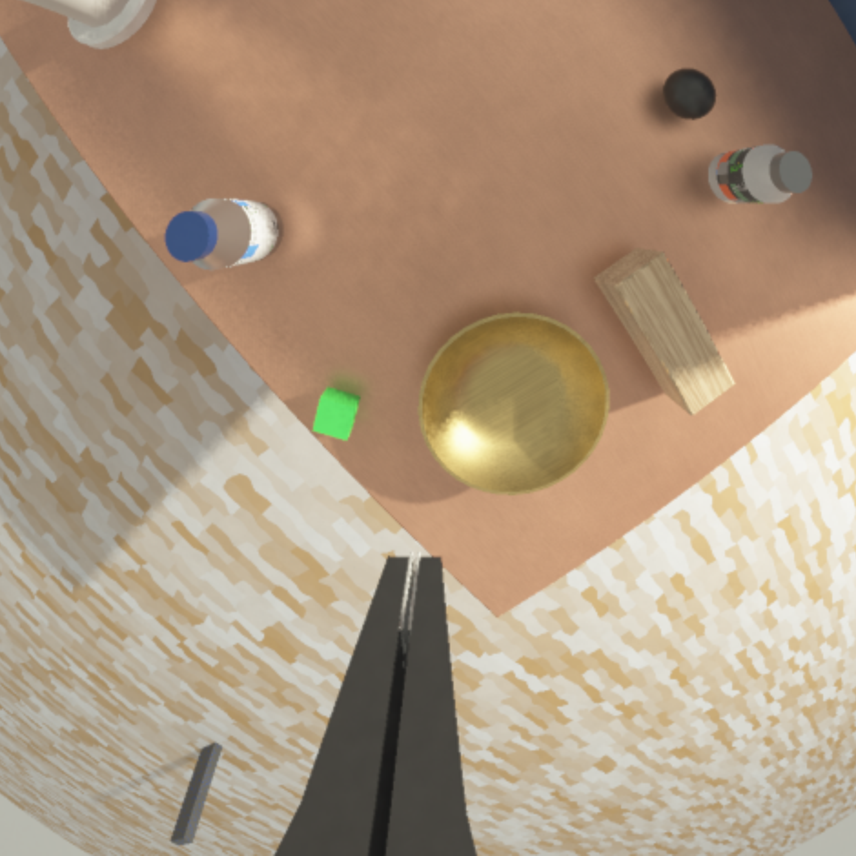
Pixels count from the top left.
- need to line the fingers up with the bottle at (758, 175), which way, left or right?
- From what I can see, right.
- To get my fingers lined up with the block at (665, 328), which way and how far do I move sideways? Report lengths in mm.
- About 155 millimetres to the right.
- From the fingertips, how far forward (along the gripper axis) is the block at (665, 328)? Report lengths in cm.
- 27.7 centimetres.
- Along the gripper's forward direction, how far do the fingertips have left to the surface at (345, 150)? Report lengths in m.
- Estimated 0.328 metres.
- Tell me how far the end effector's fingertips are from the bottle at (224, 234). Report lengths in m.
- Around 0.269 metres to the bottle at (224, 234).
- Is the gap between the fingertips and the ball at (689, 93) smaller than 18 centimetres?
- No.
